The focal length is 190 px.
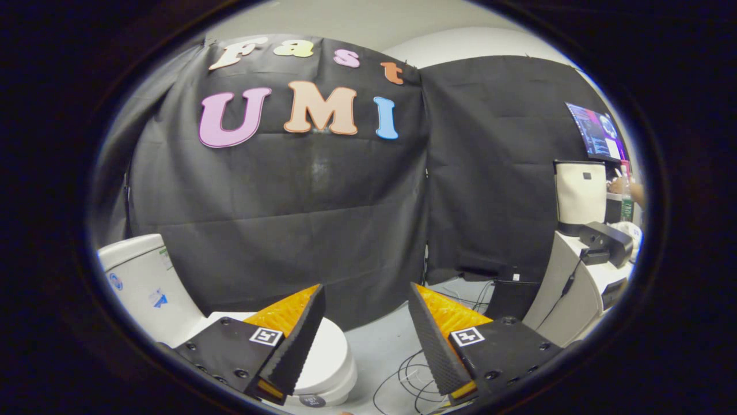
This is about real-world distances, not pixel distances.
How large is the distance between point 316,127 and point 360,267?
0.76 meters

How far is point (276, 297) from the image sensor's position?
2.140ft

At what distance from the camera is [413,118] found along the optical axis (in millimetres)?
1059

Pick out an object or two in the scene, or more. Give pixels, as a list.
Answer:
- monitor (595,132)
- white desk (575,288)
- cream bag (580,193)

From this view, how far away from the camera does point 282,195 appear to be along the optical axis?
0.67 meters

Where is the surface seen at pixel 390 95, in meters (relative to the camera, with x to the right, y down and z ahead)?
(0.113, -0.833, 0.920)

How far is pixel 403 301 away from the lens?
3.467 feet

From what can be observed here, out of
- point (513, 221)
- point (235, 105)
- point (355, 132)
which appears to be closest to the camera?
point (235, 105)

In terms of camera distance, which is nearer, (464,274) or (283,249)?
(283,249)

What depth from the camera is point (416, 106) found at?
3.607 ft

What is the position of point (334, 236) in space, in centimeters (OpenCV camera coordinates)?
(-16.5, 10.7, 80.4)

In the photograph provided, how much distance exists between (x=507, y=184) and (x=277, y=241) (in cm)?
128.6

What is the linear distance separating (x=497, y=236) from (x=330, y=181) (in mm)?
1072

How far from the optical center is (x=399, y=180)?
1.01 metres

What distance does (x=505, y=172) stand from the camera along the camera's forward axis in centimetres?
92.8

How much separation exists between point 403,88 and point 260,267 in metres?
1.46

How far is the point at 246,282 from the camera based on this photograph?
0.59 metres

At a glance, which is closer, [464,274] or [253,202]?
[253,202]
